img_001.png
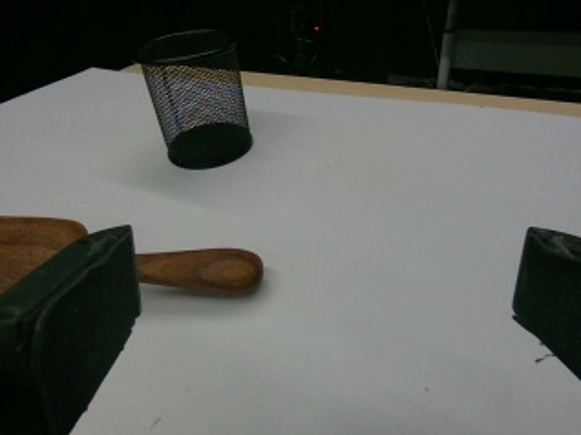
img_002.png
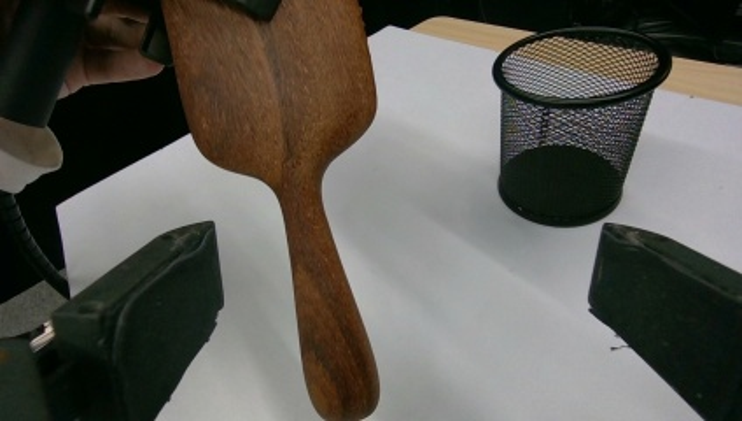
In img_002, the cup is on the right.
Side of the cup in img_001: left.
